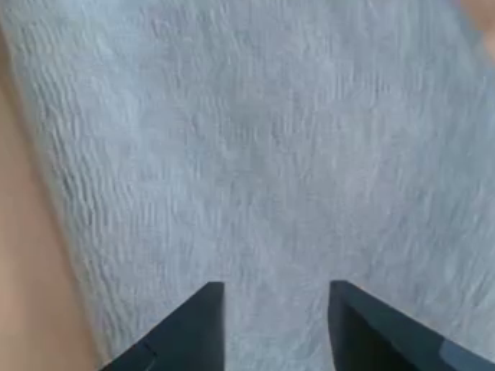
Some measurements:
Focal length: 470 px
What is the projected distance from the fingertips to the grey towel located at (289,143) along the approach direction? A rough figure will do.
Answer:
6cm or so.
